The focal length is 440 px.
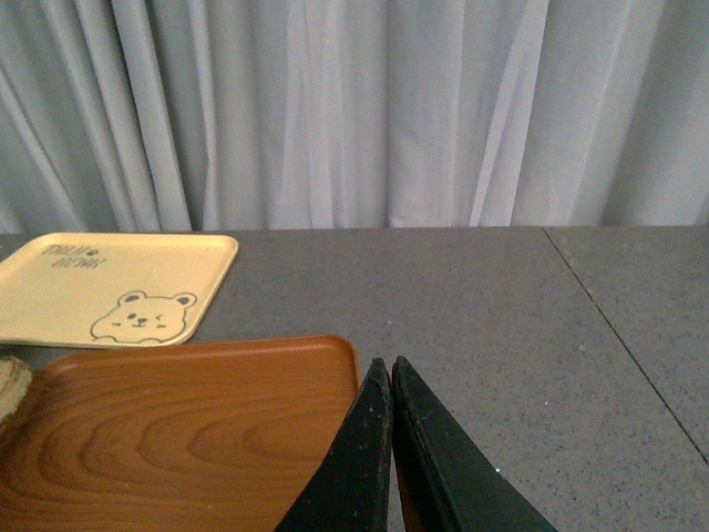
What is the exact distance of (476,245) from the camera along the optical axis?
0.633 metres

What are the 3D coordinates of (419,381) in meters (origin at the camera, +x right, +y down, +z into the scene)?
(0.013, 0.022, 0.090)

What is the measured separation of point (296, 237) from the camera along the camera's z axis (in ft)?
2.165

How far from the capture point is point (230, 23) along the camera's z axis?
1.736 ft

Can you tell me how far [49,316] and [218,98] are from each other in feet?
1.107

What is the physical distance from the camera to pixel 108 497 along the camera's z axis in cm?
32.7

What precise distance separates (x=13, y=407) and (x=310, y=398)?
23.0 cm

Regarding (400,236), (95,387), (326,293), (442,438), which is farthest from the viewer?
(400,236)

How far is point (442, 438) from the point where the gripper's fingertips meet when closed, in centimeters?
2.9

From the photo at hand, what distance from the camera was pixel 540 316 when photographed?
0.499 metres

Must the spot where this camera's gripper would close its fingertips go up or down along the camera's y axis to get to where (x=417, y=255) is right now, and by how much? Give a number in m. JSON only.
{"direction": "up", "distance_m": 0.044}

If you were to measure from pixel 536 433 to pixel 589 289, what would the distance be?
0.813ft

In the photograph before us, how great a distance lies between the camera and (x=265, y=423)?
0.378 meters

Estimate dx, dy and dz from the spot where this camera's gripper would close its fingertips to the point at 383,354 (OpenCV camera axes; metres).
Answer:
(0.022, 0.062, 0.351)

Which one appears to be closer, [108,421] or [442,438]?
[442,438]

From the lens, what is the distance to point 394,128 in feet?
1.916

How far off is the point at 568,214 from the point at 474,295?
243 mm

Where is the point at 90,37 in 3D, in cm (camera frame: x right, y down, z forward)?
(-31.3, -27.7, 51.7)

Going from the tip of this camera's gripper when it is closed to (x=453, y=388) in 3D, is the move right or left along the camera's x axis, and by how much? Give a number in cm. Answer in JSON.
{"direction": "right", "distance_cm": 8.4}

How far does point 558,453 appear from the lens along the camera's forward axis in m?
0.354

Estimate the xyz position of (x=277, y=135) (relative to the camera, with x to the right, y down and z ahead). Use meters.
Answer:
(-0.103, -0.180, 0.587)

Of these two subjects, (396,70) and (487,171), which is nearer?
(396,70)

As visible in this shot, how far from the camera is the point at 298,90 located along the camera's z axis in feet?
1.795

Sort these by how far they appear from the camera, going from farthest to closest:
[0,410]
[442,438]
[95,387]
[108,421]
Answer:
[95,387], [108,421], [0,410], [442,438]

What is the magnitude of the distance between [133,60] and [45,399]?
0.400 meters

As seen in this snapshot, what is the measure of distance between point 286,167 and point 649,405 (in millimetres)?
497

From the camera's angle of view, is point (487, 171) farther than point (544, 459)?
Yes
